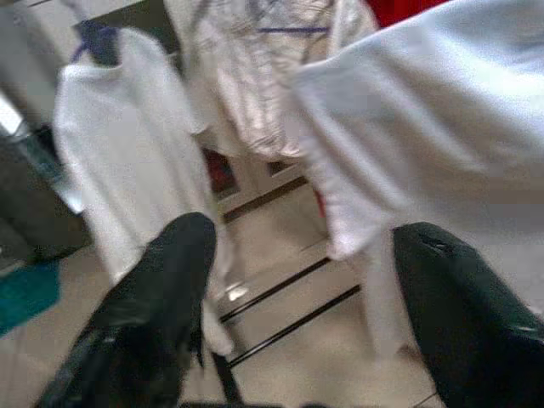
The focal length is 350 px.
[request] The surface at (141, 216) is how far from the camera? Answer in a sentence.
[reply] In this image, the depth of the surface at (141, 216) is roughly 60.0 cm.
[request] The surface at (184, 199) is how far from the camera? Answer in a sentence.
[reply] In this image, the depth of the surface at (184, 199) is roughly 70.4 cm.
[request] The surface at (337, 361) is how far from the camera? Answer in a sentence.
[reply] In this image, the depth of the surface at (337, 361) is roughly 87.4 cm.
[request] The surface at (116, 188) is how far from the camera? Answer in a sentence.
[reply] In this image, the depth of the surface at (116, 188) is roughly 55.1 cm.
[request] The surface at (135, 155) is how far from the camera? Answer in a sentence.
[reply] In this image, the depth of the surface at (135, 155) is roughly 60.6 cm.
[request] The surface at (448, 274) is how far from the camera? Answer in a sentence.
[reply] In this image, the depth of the surface at (448, 274) is roughly 7.2 cm.
